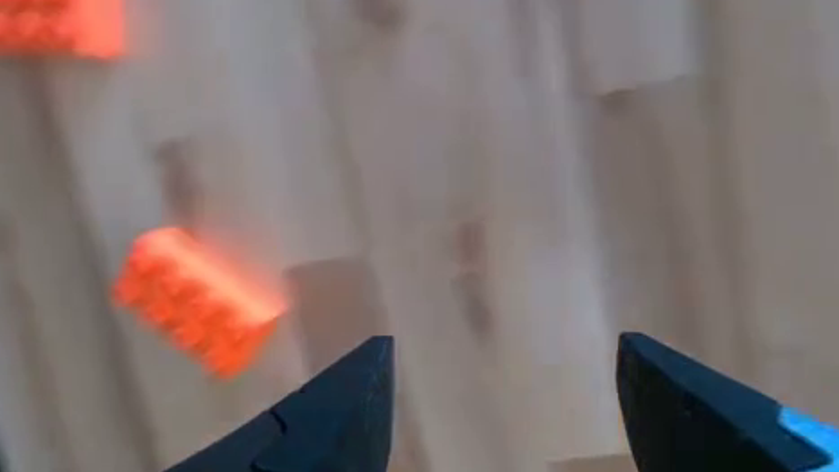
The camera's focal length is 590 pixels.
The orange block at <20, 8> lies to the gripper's left.
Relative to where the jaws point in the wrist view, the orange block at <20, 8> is 3 in up.
